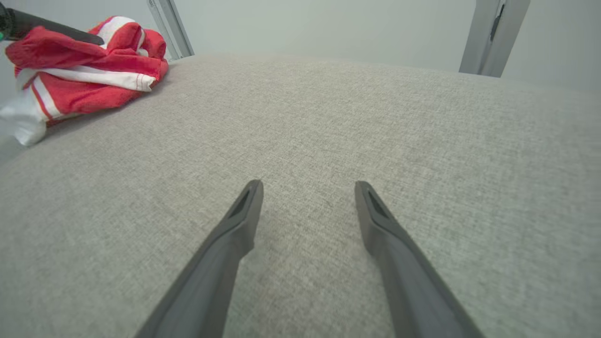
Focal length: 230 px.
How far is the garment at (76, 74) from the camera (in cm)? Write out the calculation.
Physical size ~ 8.2 cm
Opposite edges: (58, 32), (93, 112)
Size in the image = sqrt((93 - 58)**2 + (112 - 32)**2) = 87 px
Depth = focal length * physical size / size in the image = 230 * 8.2 / 87 = 21.7 cm
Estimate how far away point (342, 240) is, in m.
0.10
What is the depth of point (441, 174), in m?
0.12
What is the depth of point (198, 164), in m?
0.15
